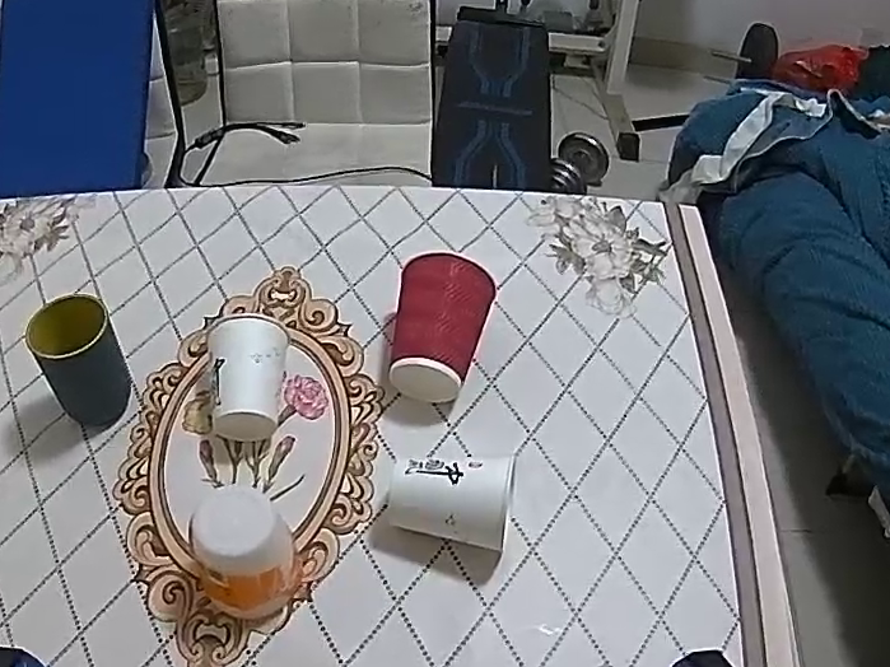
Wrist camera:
Seen by the camera, which item is not farther right, the orange-and-white cup seen at (242,546) or the plain white cup seen at (455,499)?
the orange-and-white cup
To pass between the orange-and-white cup seen at (242,546) and the plain white cup seen at (455,499) without going around either, which side of the orange-and-white cup seen at (242,546) should the fingers skim past, right or left?
right
